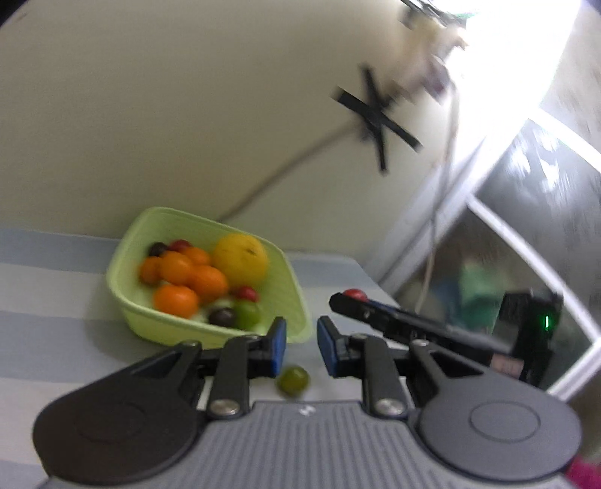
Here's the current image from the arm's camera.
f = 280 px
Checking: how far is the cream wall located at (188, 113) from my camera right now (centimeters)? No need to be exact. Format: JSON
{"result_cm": 24}

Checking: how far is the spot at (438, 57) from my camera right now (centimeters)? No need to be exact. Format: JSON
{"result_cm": 28}

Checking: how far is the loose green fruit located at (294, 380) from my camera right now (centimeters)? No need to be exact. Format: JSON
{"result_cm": 23}

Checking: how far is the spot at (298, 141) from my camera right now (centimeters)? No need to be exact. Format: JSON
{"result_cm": 34}

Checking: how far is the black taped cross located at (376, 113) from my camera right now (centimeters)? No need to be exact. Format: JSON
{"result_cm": 36}

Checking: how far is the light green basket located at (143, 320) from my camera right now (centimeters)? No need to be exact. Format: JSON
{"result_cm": 17}

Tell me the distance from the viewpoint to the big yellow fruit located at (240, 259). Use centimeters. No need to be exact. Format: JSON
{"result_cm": 28}

